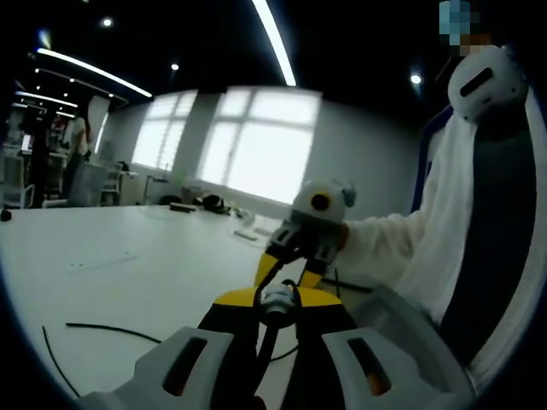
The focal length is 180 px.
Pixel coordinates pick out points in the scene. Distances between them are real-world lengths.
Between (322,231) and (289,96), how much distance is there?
277.4 centimetres

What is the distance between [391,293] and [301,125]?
99.75 inches

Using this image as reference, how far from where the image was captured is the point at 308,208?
9.62 inches

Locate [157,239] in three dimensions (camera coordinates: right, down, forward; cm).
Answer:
(-51.9, 14.6, 66.2)

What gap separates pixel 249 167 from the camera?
2.58 m

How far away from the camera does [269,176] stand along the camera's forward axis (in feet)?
8.28

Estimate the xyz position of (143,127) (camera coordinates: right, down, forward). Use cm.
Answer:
(-311.0, -184.1, 309.5)

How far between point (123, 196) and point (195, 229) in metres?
2.69

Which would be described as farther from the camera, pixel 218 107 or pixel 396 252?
pixel 218 107

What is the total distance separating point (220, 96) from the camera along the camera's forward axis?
104.27 inches

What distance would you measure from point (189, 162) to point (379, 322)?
10.554 ft

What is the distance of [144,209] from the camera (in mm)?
971

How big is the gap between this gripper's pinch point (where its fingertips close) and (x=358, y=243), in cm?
25.0

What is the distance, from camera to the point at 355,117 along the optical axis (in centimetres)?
218.4

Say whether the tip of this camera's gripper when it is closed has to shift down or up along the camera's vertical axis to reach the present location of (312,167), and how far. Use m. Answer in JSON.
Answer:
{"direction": "up", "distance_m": 0.575}

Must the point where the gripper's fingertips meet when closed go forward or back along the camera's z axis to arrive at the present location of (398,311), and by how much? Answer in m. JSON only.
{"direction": "forward", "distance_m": 0.075}

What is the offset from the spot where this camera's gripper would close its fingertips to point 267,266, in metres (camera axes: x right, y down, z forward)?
(-0.013, 0.009, 0.079)

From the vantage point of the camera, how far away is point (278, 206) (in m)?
2.51

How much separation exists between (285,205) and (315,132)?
1105 mm

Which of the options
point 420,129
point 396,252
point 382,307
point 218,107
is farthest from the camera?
point 218,107

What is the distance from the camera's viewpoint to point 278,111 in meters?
2.46

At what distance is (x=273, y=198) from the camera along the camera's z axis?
8.268ft

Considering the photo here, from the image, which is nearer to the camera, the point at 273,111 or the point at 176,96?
the point at 273,111

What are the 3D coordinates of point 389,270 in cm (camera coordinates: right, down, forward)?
(23.5, 13.3, 30.6)

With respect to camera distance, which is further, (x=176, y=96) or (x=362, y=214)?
(x=176, y=96)

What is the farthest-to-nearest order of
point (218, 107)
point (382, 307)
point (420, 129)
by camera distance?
point (218, 107) → point (420, 129) → point (382, 307)

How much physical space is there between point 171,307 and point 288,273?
1.671ft
